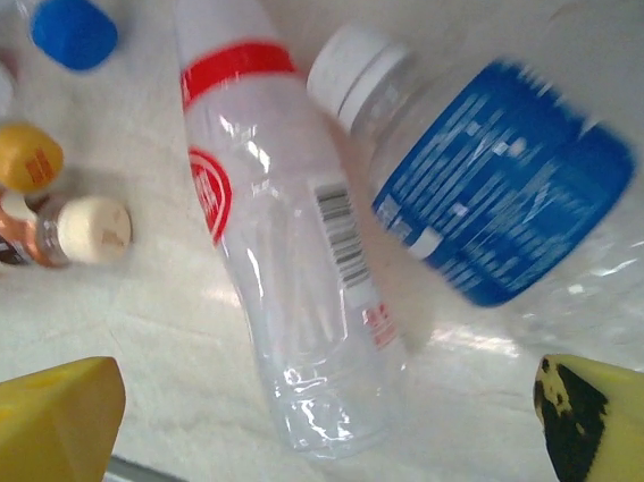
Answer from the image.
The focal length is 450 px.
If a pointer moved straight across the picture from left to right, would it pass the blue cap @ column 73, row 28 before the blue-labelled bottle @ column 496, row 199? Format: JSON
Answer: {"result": "yes"}
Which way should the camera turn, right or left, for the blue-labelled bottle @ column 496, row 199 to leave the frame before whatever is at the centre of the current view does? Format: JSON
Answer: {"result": "left"}
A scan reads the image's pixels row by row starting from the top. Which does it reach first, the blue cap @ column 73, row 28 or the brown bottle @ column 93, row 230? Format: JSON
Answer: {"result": "the blue cap"}
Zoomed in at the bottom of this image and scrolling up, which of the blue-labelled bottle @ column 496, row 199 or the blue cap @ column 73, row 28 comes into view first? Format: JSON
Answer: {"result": "the blue-labelled bottle"}
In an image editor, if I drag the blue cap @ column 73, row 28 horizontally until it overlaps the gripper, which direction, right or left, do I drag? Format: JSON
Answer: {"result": "right"}
